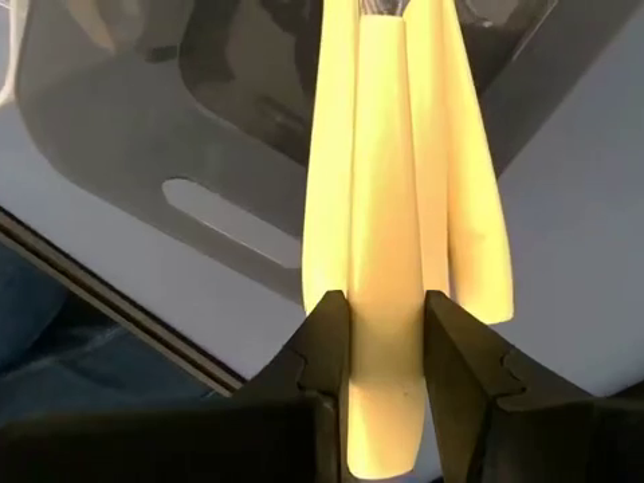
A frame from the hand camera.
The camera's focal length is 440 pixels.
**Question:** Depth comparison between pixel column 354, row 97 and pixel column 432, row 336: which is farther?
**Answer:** pixel column 354, row 97

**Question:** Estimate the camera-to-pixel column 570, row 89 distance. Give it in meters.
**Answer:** 0.174

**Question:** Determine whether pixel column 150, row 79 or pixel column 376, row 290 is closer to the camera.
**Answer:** pixel column 376, row 290

